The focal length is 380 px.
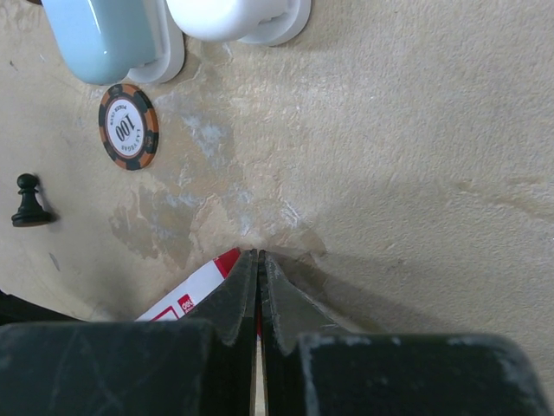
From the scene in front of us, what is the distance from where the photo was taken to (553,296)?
10.3cm

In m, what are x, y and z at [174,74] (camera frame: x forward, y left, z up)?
(0.149, 0.041, 0.053)

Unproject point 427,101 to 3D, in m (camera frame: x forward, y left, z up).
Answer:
(0.108, -0.042, 0.030)

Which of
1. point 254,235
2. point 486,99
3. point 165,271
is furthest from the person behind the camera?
point 165,271

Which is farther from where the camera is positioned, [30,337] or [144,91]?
[144,91]

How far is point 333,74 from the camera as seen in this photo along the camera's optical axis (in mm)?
120

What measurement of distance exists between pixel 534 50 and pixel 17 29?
0.801 feet

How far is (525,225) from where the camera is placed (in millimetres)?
103

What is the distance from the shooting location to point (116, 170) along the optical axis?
0.618 ft

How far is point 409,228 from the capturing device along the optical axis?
119 millimetres

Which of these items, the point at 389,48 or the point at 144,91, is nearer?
the point at 389,48

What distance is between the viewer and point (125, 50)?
122 millimetres

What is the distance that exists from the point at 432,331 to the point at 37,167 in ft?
0.77

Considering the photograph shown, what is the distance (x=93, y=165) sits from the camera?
0.20 meters

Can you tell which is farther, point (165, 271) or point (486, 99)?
point (165, 271)

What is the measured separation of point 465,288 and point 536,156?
0.138ft

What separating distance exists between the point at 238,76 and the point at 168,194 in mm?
65

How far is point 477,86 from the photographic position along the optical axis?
0.10m

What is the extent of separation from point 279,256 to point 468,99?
8.3 cm

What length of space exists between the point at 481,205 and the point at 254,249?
82 millimetres

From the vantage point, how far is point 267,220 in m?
0.15

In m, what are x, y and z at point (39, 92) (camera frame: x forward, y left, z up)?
(0.208, 0.135, 0.066)

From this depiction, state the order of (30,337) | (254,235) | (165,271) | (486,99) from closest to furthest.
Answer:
(30,337) < (486,99) < (254,235) < (165,271)
